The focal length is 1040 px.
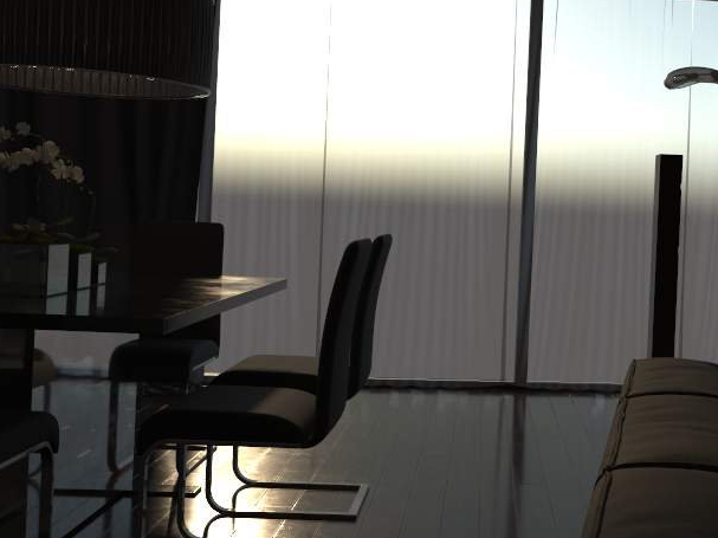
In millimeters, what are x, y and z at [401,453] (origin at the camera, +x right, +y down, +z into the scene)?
(188, 799, 4591)

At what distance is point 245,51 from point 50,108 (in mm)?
1090

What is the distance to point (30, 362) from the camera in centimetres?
311

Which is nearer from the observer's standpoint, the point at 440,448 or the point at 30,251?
the point at 30,251

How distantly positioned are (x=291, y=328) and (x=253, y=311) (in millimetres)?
244

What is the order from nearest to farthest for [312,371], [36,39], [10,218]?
[36,39], [312,371], [10,218]

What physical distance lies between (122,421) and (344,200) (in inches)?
103

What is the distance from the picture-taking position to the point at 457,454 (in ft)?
15.0

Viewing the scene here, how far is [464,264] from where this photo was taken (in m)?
6.23

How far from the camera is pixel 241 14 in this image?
20.3ft

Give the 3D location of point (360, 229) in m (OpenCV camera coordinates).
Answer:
(0.01, -0.23, 6.23)

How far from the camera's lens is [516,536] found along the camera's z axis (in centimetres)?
343

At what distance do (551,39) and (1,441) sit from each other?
14.1ft

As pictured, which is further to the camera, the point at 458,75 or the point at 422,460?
the point at 458,75

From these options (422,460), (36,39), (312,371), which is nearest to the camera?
(36,39)

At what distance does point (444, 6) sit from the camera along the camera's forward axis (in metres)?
6.08

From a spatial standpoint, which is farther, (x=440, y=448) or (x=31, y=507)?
(x=440, y=448)

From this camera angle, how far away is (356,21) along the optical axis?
6.17 meters

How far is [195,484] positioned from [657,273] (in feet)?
6.34

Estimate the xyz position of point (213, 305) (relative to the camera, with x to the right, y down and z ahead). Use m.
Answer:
(-0.42, 0.10, 3.16)

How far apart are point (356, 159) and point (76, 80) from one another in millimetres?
2774

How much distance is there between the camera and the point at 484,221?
6.21 meters

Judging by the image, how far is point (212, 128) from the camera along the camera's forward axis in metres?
6.20
